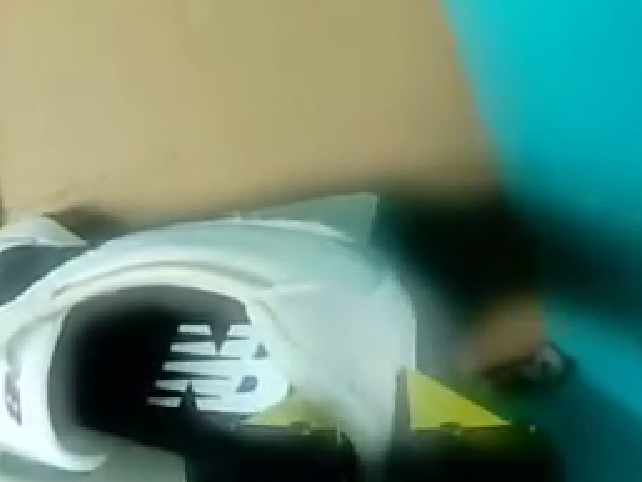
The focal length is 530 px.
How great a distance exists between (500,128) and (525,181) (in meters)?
0.027

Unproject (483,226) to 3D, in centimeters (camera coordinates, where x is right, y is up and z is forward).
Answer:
(7.4, 0.6, 23.4)

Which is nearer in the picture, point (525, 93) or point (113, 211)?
point (525, 93)

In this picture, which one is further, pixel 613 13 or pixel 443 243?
pixel 443 243

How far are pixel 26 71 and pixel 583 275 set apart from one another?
0.286 metres

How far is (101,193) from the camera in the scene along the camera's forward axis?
24.8 centimetres

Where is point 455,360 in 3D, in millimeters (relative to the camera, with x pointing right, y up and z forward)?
(61, -57, 236)

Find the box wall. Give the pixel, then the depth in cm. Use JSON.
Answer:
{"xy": [550, 26], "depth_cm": 12.8}

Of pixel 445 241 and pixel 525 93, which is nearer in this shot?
pixel 525 93

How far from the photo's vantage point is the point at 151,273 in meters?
0.127

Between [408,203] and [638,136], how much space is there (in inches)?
5.38

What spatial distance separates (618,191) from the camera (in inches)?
4.92

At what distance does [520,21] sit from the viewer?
0.484 feet

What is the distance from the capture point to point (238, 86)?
239 mm

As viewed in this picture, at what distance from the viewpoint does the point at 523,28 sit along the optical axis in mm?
148

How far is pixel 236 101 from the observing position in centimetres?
24.0

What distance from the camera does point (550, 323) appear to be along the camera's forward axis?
0.733 feet

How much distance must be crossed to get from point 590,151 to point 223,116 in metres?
0.166
